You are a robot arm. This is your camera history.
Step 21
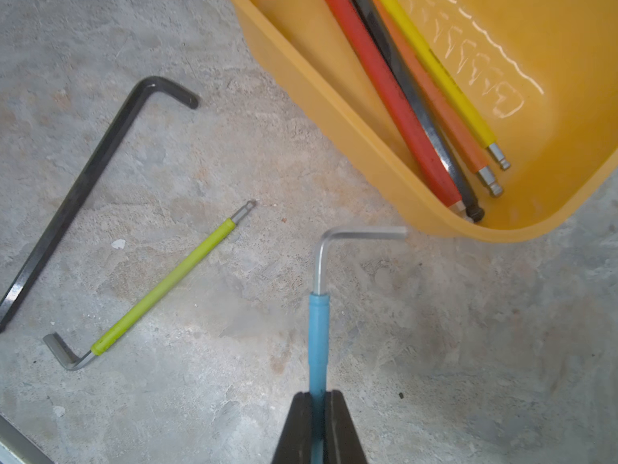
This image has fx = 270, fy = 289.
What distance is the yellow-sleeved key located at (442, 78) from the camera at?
approx. 0.198 metres

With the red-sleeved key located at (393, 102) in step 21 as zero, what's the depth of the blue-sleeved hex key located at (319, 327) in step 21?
approx. -0.101 metres

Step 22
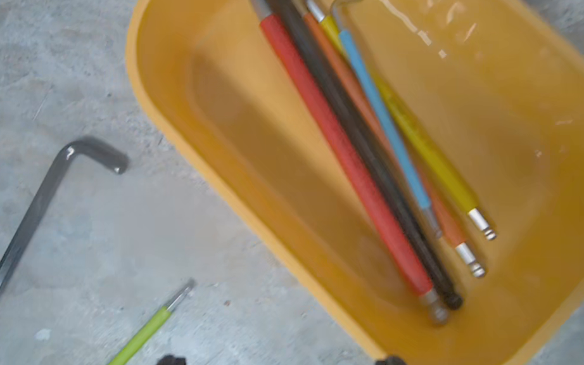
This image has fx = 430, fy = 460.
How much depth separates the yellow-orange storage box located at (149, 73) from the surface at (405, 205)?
approx. 0.034 metres

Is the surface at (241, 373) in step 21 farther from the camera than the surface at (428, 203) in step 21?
yep

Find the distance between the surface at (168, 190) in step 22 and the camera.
approx. 0.279 metres

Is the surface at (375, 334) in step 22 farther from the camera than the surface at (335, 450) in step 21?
yep

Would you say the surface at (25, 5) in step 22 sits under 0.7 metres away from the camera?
yep

